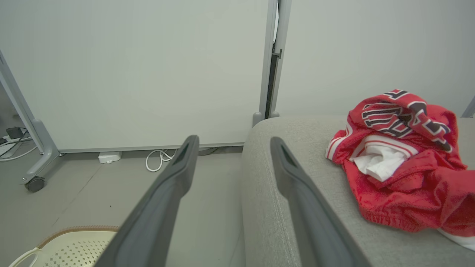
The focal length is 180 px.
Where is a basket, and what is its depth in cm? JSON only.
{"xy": [71, 249], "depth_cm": 42.9}
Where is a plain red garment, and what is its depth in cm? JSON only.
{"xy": [423, 199], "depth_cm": 18.8}
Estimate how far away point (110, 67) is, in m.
0.652
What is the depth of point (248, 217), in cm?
37.2
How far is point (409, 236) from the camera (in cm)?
21.0
